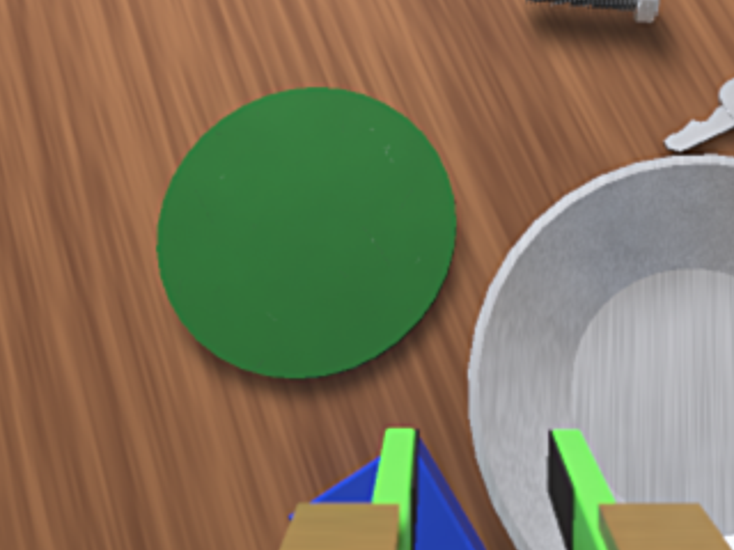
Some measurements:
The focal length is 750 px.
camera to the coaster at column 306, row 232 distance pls About 26.0 cm.
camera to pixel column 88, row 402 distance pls About 26.4 cm.
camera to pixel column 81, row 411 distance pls About 26.3 cm.
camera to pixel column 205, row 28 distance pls About 28.9 cm.
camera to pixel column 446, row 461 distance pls About 24.0 cm.
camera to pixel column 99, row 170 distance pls About 28.2 cm.
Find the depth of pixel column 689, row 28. About 25.7 cm.
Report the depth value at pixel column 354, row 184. About 26.1 cm.
